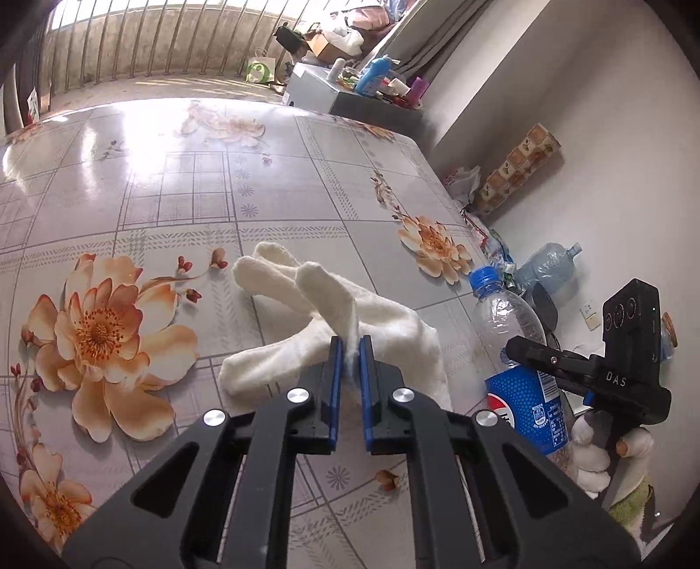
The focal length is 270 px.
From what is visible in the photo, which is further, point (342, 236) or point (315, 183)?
point (315, 183)

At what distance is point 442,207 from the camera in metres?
0.371

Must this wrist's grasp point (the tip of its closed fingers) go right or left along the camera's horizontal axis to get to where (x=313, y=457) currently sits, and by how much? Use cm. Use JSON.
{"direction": "left", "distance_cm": 2.1}

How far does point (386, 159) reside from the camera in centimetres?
38.0

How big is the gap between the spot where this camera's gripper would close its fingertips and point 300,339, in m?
0.029

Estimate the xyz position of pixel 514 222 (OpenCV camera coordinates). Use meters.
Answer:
(1.086, -0.375, 1.529)

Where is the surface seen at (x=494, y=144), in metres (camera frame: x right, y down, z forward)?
(0.903, -0.844, 1.373)

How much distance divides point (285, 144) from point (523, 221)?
1705 millimetres

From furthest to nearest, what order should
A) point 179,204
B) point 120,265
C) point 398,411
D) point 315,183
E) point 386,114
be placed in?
1. point 386,114
2. point 315,183
3. point 179,204
4. point 120,265
5. point 398,411

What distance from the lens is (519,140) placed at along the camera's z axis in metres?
1.286

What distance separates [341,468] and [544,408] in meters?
0.147

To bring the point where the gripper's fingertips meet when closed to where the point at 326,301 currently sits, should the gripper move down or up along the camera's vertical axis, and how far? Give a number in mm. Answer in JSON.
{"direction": "up", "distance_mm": 24}

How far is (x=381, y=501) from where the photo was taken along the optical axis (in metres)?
0.121

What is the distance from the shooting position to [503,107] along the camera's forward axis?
1099 mm

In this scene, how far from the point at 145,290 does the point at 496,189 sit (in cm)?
171.2

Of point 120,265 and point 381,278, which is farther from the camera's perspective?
point 381,278

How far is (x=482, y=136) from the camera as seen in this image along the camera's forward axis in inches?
50.32

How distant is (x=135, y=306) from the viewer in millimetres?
123

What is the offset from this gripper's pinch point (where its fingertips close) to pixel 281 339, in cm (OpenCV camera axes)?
(-4.3, 0.3, 2.9)

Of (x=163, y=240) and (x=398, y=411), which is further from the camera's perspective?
(x=163, y=240)

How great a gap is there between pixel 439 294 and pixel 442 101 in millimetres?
1354

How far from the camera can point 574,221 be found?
3.899ft

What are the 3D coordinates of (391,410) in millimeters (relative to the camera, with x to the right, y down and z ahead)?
(12, 40, 74)

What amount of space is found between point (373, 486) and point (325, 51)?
169.1 cm

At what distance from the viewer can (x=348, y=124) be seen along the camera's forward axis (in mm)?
387

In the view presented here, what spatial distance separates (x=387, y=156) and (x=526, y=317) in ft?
1.023

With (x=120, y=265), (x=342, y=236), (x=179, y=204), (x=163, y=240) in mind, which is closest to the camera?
(x=120, y=265)
